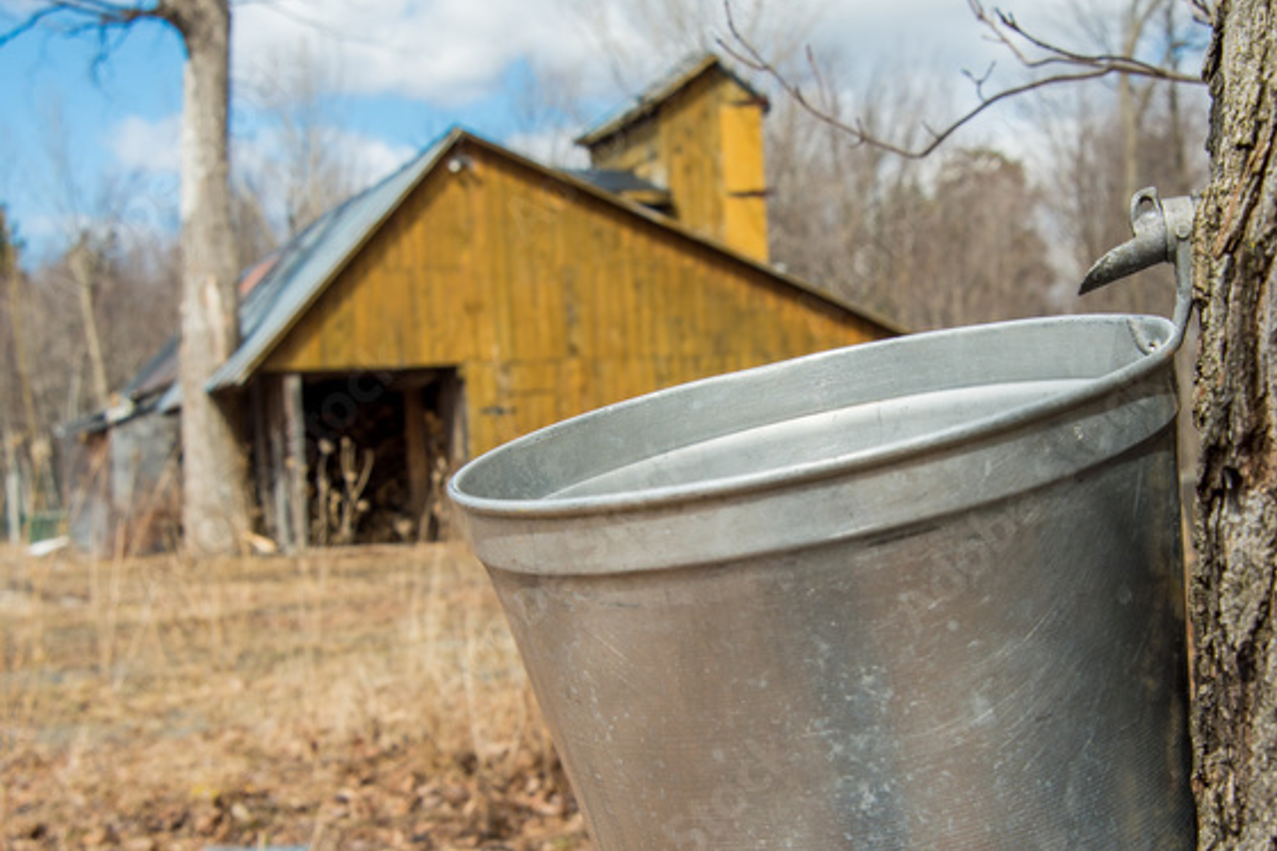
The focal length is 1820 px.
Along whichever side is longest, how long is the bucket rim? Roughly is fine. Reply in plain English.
About 0.23 meters, I think.
